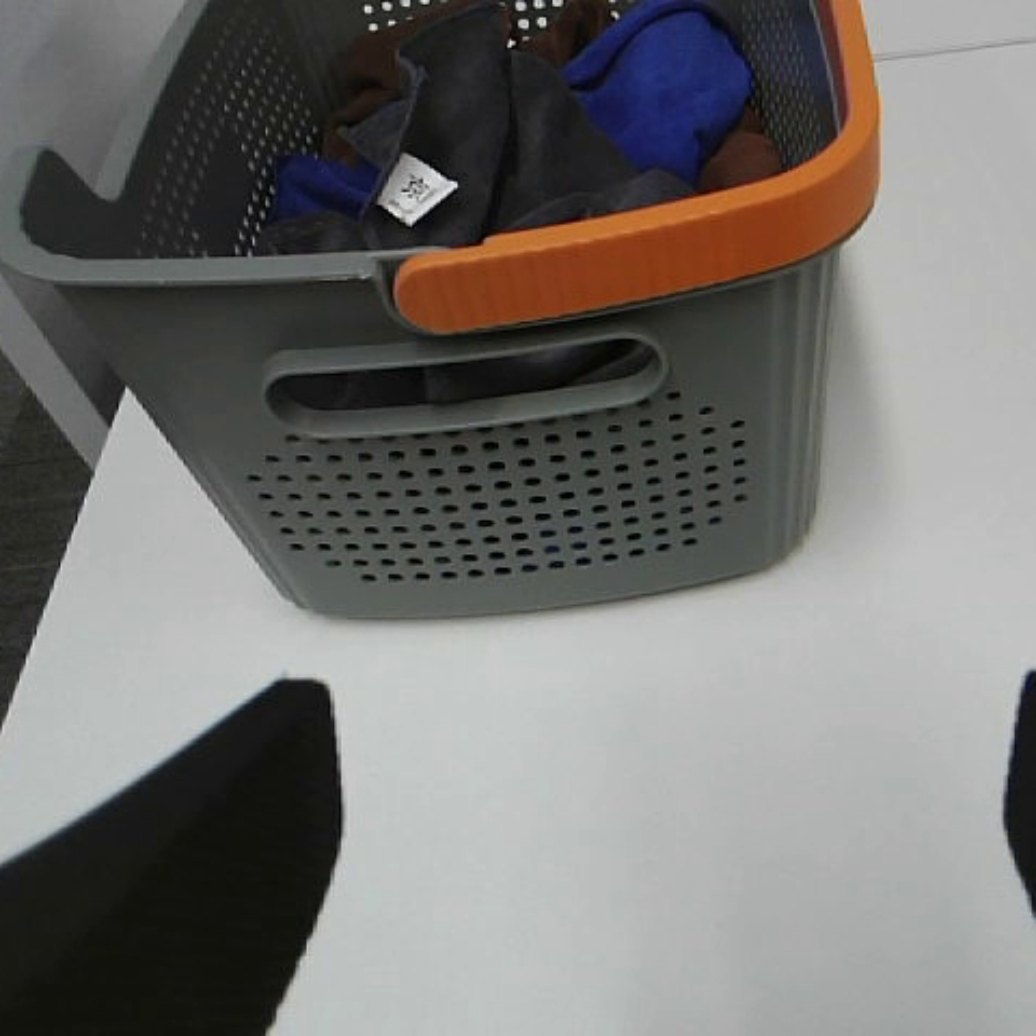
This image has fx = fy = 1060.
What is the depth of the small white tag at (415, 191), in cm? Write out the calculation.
True span ≈ 2.5 cm
Edges: (399, 218), (431, 167)
Apparent span = √((431 − 399)² + (218 − 167)²) = 60 px
Depth = focal length × true span ÷ apparent span = 1060 × 2.5 ÷ 60 = 44.2 cm
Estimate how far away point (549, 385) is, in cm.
33.8
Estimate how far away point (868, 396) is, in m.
0.501
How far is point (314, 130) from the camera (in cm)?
57.7
